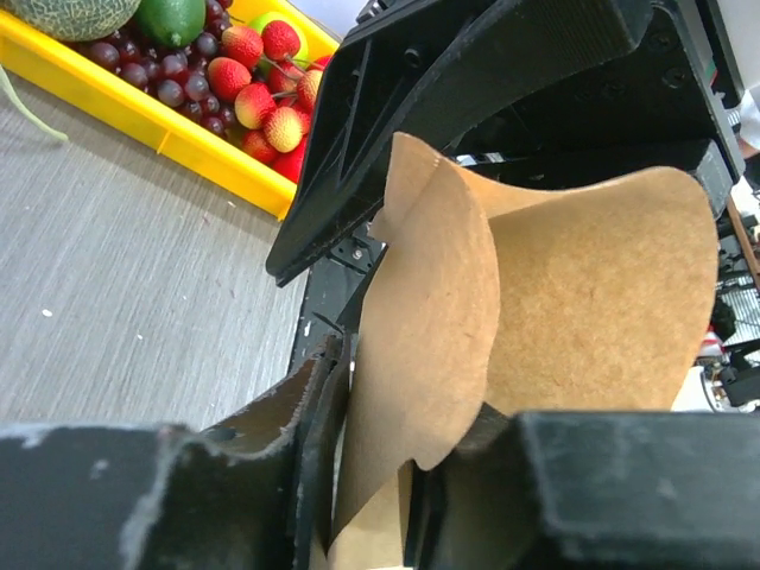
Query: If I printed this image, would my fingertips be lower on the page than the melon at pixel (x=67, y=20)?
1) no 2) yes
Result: 2)
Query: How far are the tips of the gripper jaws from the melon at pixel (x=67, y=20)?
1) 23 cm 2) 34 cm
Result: 2)
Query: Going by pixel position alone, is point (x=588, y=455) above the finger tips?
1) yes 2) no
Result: 2)
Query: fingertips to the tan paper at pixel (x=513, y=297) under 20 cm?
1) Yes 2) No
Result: 1)
